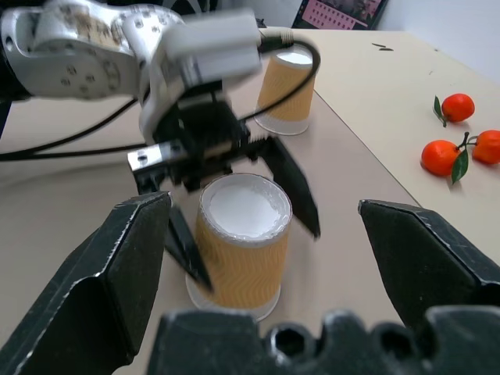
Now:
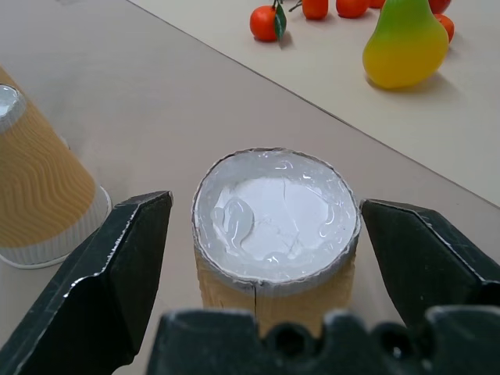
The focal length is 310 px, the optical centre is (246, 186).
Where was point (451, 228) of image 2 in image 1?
on the gripper
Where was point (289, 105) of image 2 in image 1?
hidden
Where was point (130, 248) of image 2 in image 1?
on the gripper
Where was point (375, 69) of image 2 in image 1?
out of view
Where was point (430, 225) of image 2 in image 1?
on the gripper
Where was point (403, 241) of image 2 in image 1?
on the gripper
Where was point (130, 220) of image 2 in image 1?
on the gripper
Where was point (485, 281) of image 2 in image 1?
on the gripper
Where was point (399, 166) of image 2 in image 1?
out of view
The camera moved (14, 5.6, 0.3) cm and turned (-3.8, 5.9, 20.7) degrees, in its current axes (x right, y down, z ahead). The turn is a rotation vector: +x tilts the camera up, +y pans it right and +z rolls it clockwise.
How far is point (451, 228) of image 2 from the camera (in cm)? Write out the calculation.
In image 1: it moves with the camera, so can't triangulate
Depth ≈ 7.0 cm
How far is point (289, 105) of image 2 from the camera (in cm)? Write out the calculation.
In image 1: hidden, so can't triangulate
Depth ≈ 29.8 cm
